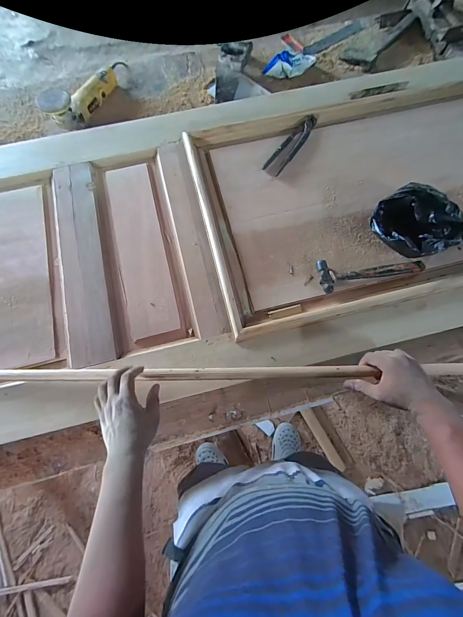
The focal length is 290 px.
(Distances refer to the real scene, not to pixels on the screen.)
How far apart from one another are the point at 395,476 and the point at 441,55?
170.9cm

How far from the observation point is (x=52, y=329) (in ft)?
2.16

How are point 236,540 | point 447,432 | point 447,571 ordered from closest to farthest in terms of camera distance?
point 236,540
point 447,432
point 447,571

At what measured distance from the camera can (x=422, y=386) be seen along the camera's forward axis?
50.5cm

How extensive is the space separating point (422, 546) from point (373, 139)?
5.439 ft

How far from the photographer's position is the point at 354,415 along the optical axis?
56.43 inches

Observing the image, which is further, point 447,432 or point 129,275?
point 129,275

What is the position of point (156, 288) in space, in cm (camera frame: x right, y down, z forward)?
(-17.7, -4.6, 68.3)

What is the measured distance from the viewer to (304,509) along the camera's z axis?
1.147ft

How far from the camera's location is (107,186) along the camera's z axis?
30.39 inches

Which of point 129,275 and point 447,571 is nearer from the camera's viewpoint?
point 129,275

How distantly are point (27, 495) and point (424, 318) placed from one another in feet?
5.68

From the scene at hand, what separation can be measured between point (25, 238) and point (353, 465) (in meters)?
1.57

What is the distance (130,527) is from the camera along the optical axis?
39.9 centimetres

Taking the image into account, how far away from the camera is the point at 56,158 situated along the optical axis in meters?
0.77

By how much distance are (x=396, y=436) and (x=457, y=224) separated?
1137mm

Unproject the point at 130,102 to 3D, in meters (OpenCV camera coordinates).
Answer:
(-0.341, -0.699, 0.982)

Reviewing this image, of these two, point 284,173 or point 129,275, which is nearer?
point 129,275

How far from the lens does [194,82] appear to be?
100.2 centimetres

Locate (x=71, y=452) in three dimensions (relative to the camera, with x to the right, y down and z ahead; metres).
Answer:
(-0.360, 0.324, 0.652)

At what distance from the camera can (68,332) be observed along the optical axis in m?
0.65

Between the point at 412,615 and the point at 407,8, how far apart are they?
172.2 cm

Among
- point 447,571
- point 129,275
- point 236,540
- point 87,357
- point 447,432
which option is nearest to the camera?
point 236,540
